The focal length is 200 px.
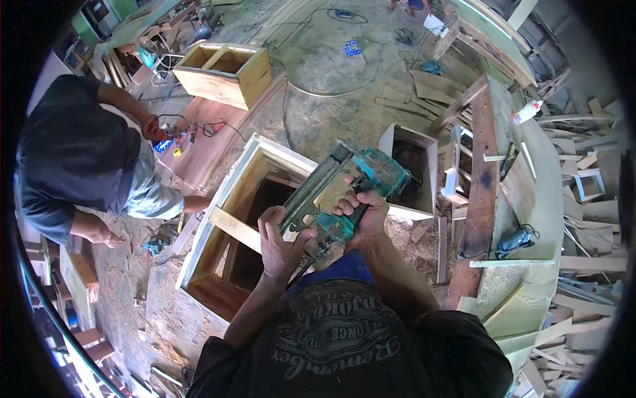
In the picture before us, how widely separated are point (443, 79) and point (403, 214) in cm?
154.8

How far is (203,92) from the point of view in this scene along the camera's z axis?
48.01 inches

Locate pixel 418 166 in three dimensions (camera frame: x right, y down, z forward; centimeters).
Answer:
(72.3, -27.3, 143.7)

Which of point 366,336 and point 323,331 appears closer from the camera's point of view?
point 366,336

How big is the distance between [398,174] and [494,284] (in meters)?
0.78

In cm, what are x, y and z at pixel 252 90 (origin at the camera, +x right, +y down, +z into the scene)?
(-52.6, -79.9, 124.5)

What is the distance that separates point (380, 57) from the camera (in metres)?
1.68

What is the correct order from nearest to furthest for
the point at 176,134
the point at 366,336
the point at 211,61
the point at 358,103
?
the point at 366,336, the point at 211,61, the point at 176,134, the point at 358,103

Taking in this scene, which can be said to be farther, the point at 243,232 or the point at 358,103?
the point at 358,103

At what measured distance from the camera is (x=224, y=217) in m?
0.66

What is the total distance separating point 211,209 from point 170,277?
3.745 ft

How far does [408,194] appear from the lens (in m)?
1.49

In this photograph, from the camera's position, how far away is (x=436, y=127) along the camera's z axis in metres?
1.54

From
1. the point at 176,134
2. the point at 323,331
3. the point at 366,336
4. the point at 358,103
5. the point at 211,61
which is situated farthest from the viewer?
the point at 358,103

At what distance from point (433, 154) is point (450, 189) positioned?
398mm

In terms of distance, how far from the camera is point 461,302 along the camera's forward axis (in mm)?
591

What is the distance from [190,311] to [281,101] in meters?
1.89

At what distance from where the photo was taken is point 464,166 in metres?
0.99

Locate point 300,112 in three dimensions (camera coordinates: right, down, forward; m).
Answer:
(-0.195, -0.701, 1.496)

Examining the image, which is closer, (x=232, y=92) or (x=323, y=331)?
(x=323, y=331)

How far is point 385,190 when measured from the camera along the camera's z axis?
1.254 feet

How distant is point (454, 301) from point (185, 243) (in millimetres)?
1719

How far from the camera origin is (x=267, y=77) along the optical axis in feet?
4.28
